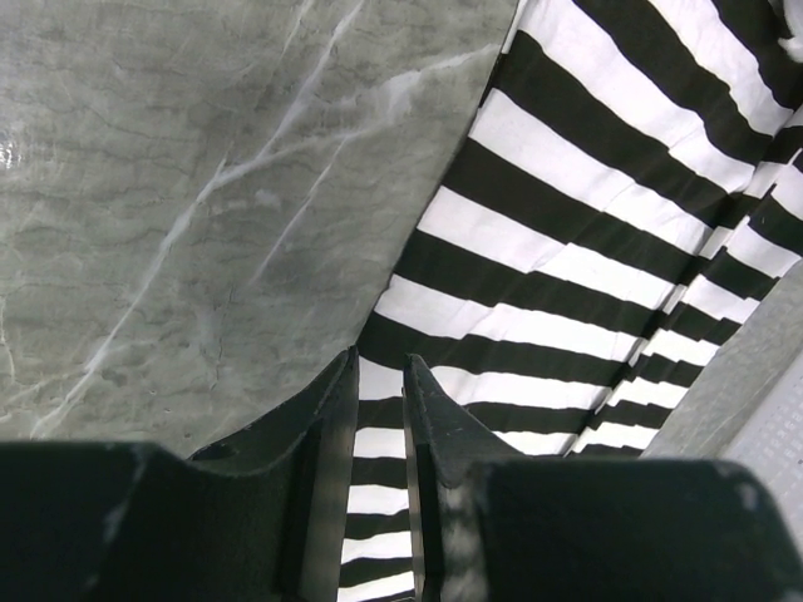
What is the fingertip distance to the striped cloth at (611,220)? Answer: approx. 6.0 inches
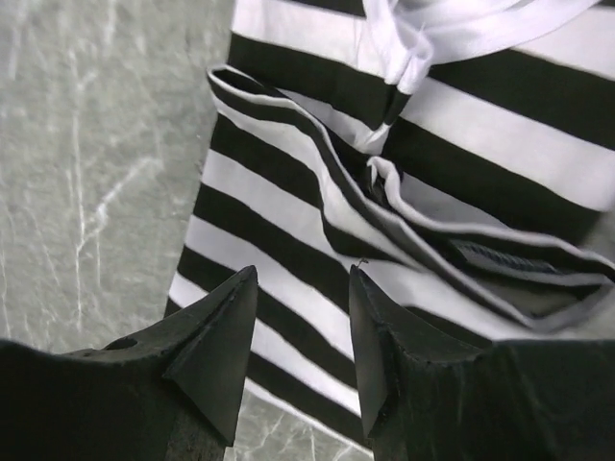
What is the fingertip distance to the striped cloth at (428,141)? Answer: approx. 3.0 inches
